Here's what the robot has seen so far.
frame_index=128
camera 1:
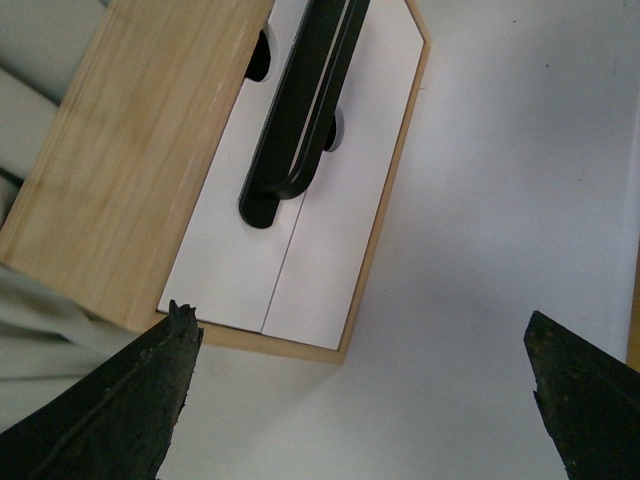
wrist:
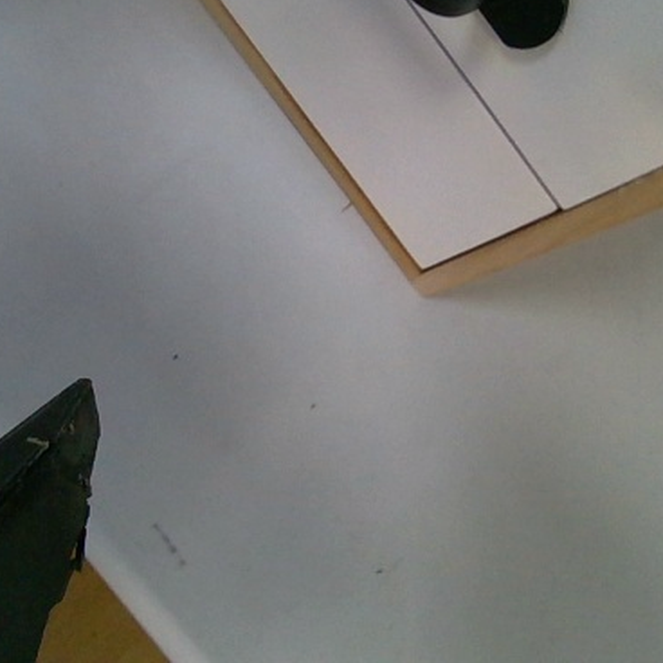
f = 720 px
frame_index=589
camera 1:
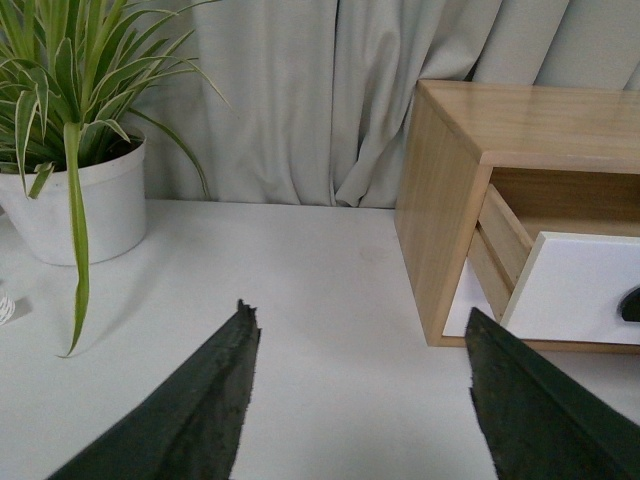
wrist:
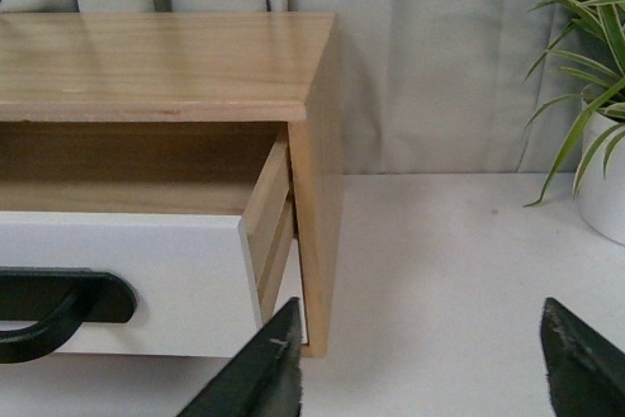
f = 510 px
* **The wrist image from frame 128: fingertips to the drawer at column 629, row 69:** 156 millimeters.
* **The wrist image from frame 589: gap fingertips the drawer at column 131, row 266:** 161 millimeters.
